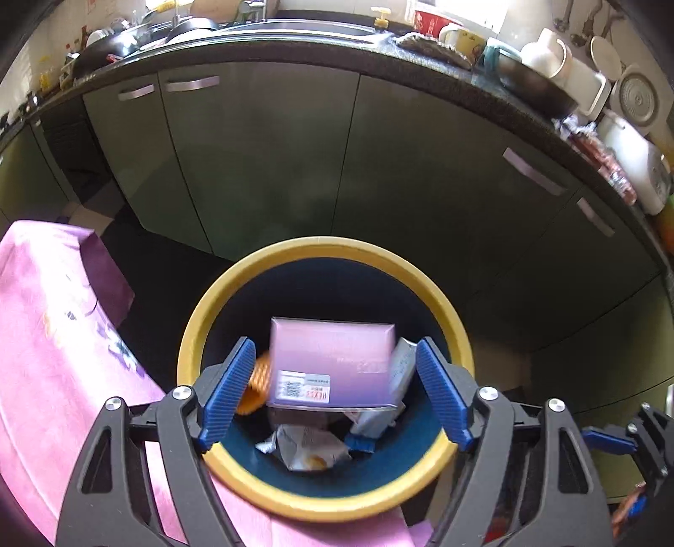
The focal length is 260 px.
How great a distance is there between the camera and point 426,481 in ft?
0.44

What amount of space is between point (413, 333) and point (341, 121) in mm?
327

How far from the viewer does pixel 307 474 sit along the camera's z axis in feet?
0.57

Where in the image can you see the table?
(50,336)

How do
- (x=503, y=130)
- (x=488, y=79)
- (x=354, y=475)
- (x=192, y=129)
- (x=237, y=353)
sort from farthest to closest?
(x=192, y=129), (x=488, y=79), (x=503, y=130), (x=354, y=475), (x=237, y=353)

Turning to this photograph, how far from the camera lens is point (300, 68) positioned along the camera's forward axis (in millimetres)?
289

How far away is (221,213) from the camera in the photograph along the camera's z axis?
651mm

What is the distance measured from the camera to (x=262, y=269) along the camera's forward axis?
219 mm

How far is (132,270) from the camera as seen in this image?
0.83 metres

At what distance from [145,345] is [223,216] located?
0.54 m

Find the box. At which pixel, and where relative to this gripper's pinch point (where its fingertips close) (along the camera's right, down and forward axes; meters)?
(332, 361), offset (-0.001, 0.023, 0.038)

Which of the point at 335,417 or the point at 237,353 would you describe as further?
the point at 335,417

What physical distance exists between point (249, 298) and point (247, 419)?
119 mm

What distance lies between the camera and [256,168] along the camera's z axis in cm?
48.5

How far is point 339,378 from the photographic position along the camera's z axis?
163 mm

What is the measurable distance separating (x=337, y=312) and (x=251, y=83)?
38.4 centimetres

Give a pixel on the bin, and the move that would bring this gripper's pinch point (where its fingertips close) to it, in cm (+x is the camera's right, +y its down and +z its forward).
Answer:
(324,248), offset (-0.9, -5.9, 10.3)

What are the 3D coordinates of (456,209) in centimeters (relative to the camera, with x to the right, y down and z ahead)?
(22.5, -12.2, 42.9)

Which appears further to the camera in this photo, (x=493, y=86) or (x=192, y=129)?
(x=192, y=129)

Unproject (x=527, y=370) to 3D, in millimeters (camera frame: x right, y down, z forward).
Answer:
(819, 402, 822)
